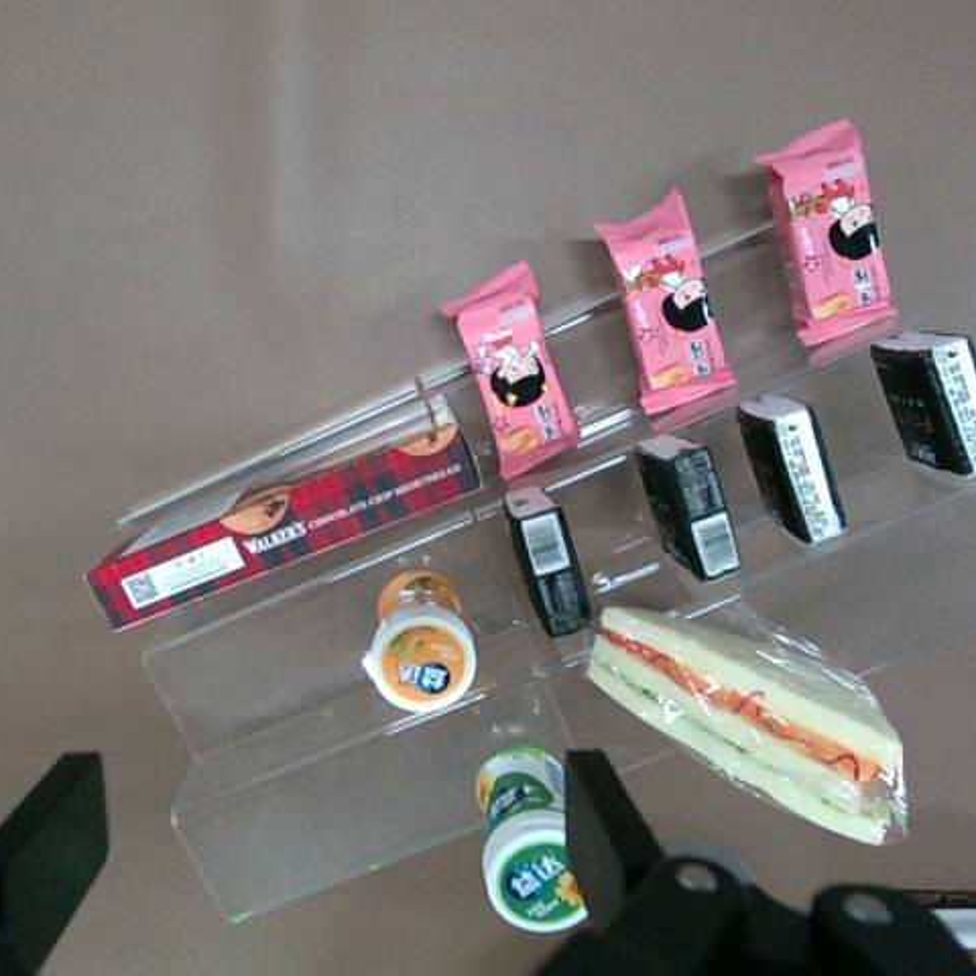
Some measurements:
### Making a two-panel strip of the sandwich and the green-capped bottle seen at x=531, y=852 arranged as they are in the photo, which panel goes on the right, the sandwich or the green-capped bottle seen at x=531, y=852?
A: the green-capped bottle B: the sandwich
B

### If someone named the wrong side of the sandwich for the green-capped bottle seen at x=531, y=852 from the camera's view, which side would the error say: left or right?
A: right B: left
A

